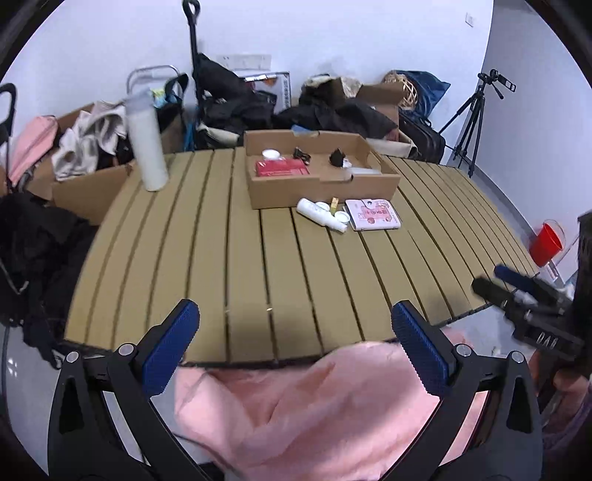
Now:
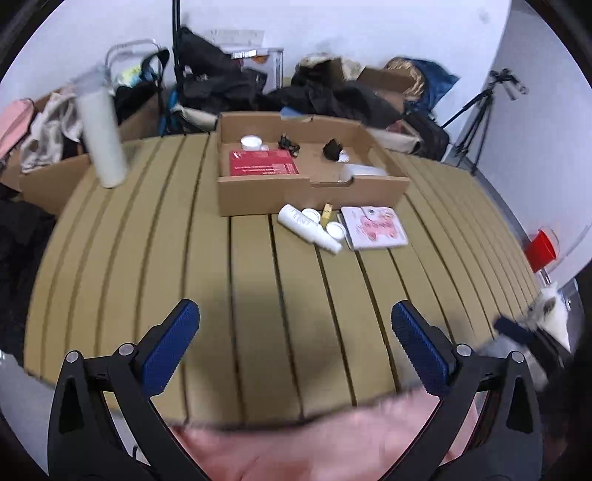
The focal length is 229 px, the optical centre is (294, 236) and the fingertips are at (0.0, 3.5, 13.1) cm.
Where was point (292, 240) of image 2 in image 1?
[309, 225]
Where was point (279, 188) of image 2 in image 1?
[296, 186]
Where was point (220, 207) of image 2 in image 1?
[252, 202]
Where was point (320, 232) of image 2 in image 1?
[329, 217]
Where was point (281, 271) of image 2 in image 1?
[302, 246]
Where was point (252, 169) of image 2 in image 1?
[275, 173]
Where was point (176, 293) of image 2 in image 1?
[221, 269]
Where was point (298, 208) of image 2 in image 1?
[312, 201]
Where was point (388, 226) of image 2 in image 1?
[384, 213]
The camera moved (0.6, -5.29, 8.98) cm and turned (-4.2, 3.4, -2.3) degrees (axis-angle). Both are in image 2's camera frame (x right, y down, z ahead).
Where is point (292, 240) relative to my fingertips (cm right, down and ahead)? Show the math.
Match in image 1: (309, 225)
Lens distortion: small
With the camera's turn undone = (309, 225) rotated by (4.2, -3.4, 2.3) degrees = (296, 208)
Parallax in y = 208 − 240 = -32 px
Pixels from centre = 208 − 236 = -28 px
Depth = (focal length × move down − pixels from centre × move ahead) / parallax = (229 × (-5.29) − (-28) × 8.98) / (-32) = (-1211.41 − (-251.44)) / (-32) = -959.97 / (-32) = 30.0 cm
Right of the camera = (x − centre x) × depth / focal length = (292 − 294) × 30.0 / 229 = -0.3 cm
Down from the camera = (y − centre y) × depth / focal length = (240 − 236) × 30.0 / 229 = 0.5 cm
Offset = (right, down, depth) − fingertips = (-0.3, 0.5, 30.0) − (0.0, 3.5, 13.1) = (-0.3, -3.0, 16.9) cm
If I closed now, would that point be between the fingertips? no
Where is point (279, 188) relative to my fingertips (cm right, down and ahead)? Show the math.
Match in image 1: (296, 186)
Lens distortion: small
With the camera's turn undone = (296, 186) rotated by (4.2, -3.4, 2.3) degrees = (285, 168)
Parallax in y = 168 − 188 = -20 px
Pixels from centre = 168 − 236 = -68 px
Depth = (focal length × move down − pixels from centre × move ahead) / parallax = (229 × (-5.29) − (-68) × 8.98) / (-20) = (-1211.41 − (-610.64)) / (-20) = -600.77 / (-20) = 30.0 cm
Right of the camera = (x − centre x) × depth / focal length = (279 − 294) × 30.0 / 229 = -2.0 cm
Down from the camera = (y − centre y) × depth / focal length = (188 − 236) × 30.0 / 229 = -6.3 cm
Offset = (right, down, depth) − fingertips = (-2.0, -6.3, 30.0) − (0.0, 3.5, 13.1) = (-2.0, -9.8, 16.9) cm
If I closed now, would that point be between the fingertips? no
